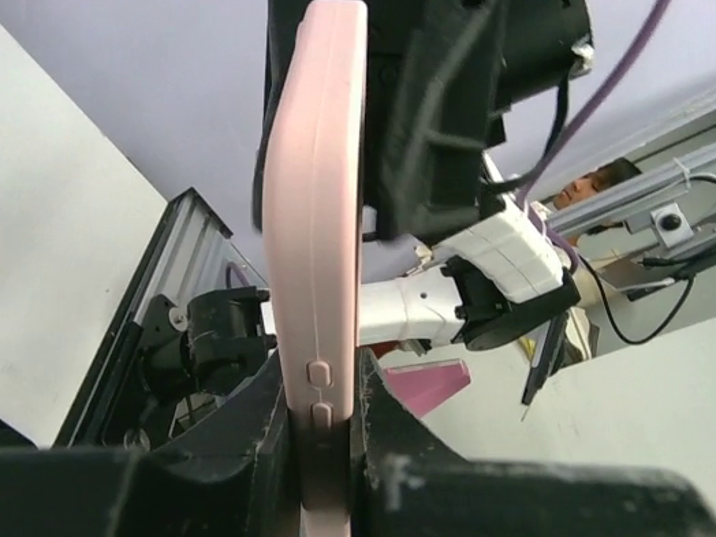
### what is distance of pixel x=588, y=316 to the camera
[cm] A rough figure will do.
about 279 cm

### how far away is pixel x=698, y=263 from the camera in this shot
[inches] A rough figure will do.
about 24 in

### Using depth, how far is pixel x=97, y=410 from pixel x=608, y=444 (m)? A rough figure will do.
about 2.21 m

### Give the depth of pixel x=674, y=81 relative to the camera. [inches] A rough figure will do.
about 29 in

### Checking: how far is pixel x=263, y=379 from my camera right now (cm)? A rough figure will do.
about 11 cm

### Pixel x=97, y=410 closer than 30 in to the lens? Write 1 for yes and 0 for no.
1

